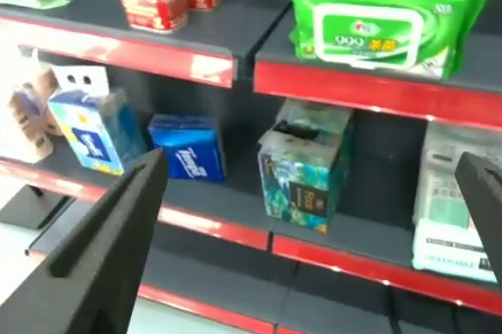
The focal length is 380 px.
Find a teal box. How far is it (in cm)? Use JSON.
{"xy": [97, 121], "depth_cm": 74.5}
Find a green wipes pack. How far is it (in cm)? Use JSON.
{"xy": [385, 18], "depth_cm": 39.3}
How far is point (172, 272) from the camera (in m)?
1.075
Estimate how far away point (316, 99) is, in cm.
47.9
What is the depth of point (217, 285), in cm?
105.1
